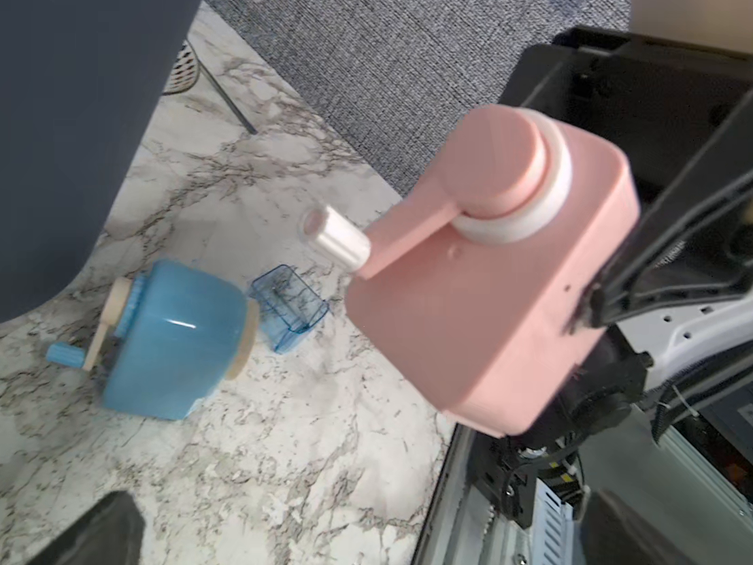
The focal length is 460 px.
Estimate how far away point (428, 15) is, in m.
0.65
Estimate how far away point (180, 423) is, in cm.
28.3
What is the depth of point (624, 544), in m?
0.08
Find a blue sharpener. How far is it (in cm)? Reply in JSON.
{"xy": [173, 338], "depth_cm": 23.4}
